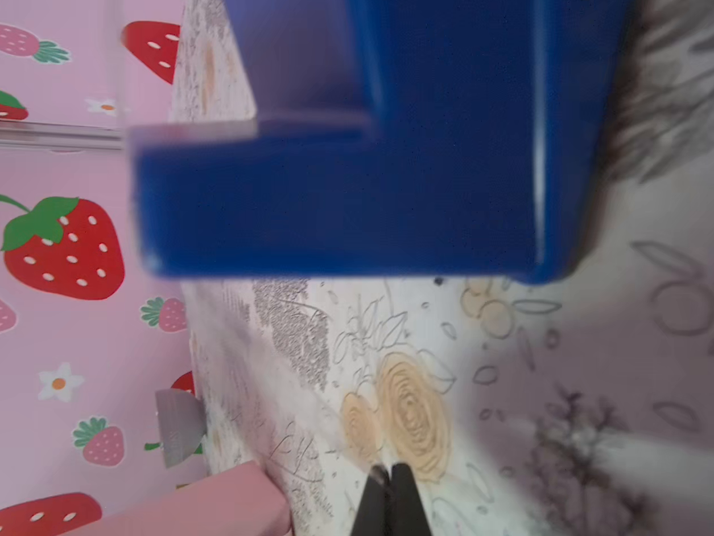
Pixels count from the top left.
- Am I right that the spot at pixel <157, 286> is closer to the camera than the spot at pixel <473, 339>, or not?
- No
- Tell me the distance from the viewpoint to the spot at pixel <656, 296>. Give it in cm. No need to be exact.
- Close to 6 cm.
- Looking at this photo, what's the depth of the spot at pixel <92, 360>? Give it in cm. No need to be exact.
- Somewhere near 75 cm.
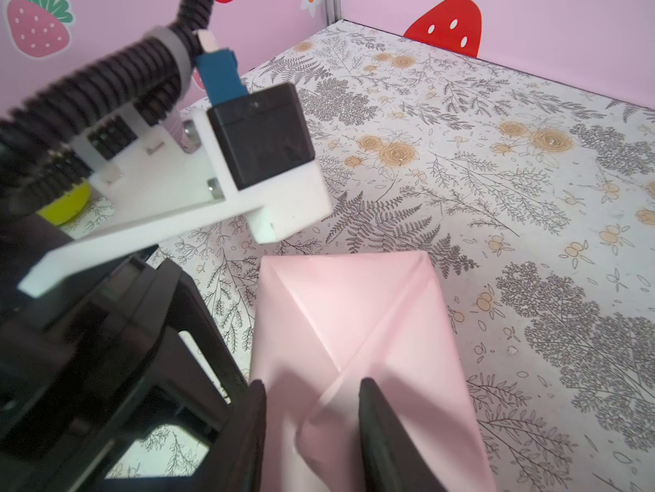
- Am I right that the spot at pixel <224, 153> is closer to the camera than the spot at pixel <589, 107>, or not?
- Yes
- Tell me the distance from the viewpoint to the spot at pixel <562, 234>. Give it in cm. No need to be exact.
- Close to 27 cm.
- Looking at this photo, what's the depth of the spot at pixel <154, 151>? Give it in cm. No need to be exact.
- Somewhere near 9 cm.
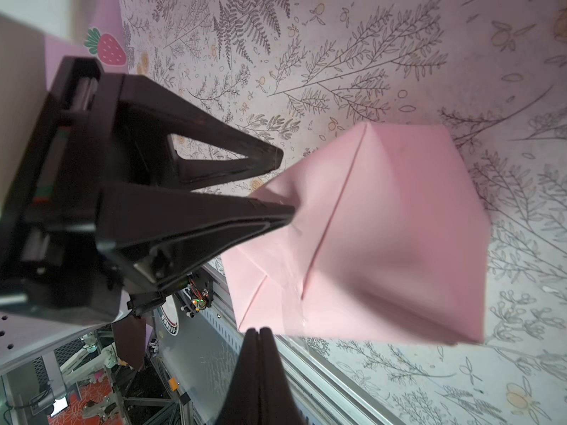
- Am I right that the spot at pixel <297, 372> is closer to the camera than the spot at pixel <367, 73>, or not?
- No
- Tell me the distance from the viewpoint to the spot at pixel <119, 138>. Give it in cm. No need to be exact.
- Close to 9 cm.
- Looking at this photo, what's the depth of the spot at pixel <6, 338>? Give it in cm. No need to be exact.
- Somewhere near 26 cm.
